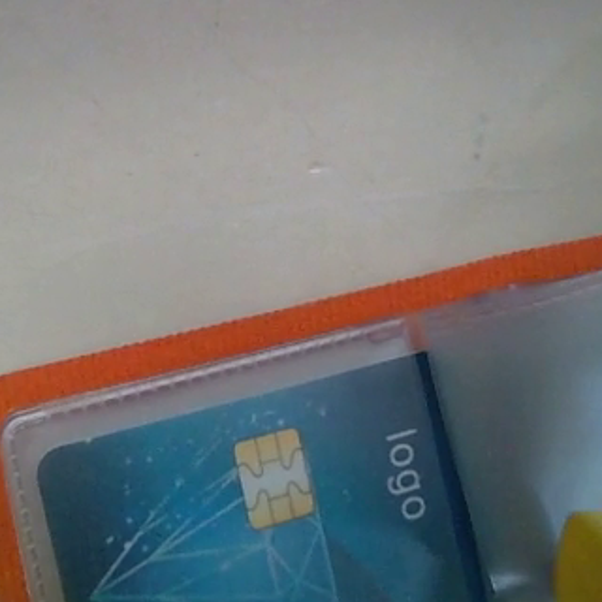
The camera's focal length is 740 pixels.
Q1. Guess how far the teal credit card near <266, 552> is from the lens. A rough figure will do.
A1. About 9 centimetres.

